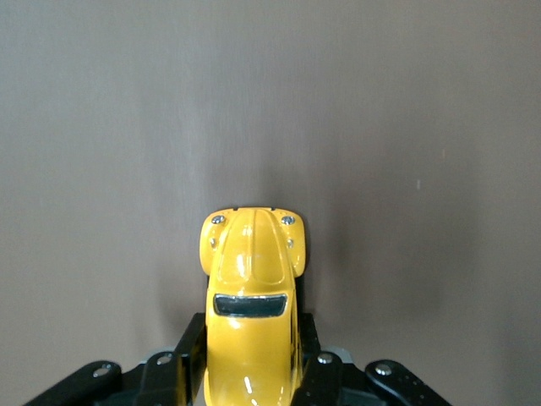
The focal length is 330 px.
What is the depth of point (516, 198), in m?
0.16
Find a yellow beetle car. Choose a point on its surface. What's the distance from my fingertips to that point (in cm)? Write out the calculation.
Where the fingertips would meet: at (252, 330), depth ≈ 16.4 cm
Yellow beetle car: at (252, 247), depth ≈ 13.2 cm
Ahead = object depth - fingertip depth = 13.2 - 16.4 = -3.2 cm
Right of the fingertips ≈ 0.2 cm
Down from the fingertips ≈ -4.6 cm
Total distance = √(ahead² + right² + down²) = √((-3.2)² + 0.2² + (-4.6)²) = 5.6 cm
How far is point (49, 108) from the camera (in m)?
0.16
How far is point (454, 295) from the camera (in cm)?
16.0
